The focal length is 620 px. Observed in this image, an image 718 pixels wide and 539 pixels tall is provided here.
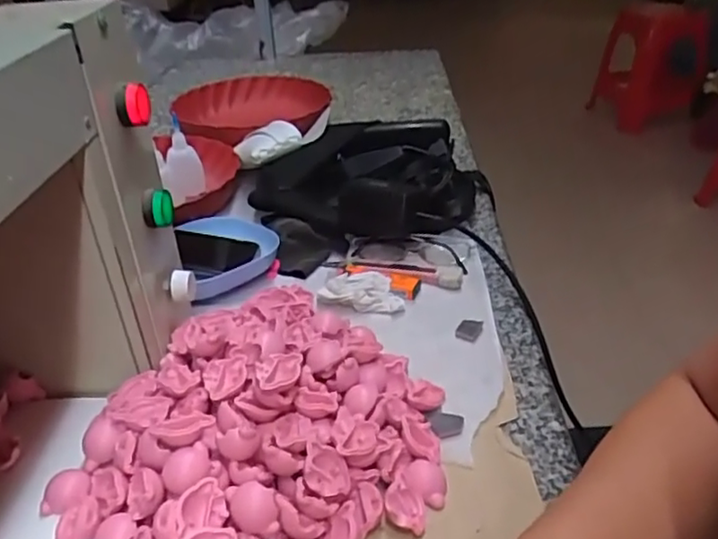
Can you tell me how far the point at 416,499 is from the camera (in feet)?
1.289

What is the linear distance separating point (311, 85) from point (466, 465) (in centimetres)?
77.0

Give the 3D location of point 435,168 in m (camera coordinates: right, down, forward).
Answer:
(0.090, -0.119, 0.729)

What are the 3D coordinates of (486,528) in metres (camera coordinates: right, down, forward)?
(0.079, 0.159, 0.381)

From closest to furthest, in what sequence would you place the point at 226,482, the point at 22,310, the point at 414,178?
the point at 226,482, the point at 22,310, the point at 414,178

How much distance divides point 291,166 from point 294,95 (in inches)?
13.40

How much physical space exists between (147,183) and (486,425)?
1.024 feet

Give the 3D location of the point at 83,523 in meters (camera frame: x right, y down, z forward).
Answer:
(-0.161, 0.148, 0.360)

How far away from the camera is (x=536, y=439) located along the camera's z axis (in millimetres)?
442

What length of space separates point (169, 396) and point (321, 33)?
146.6 cm

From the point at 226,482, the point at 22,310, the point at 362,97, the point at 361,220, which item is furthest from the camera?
the point at 362,97

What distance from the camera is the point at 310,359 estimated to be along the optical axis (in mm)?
438

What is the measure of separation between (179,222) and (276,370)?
1.039 ft

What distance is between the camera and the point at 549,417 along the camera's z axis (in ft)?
1.506

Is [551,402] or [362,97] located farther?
[362,97]

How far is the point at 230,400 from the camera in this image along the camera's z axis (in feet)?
1.335

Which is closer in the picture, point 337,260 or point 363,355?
point 363,355

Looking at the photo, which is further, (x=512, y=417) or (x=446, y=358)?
(x=446, y=358)

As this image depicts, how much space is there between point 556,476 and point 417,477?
0.094m

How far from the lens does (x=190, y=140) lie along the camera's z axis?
2.727 ft

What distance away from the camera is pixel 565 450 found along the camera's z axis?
434mm

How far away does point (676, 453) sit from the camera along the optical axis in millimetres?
348

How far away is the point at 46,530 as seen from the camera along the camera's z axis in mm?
373
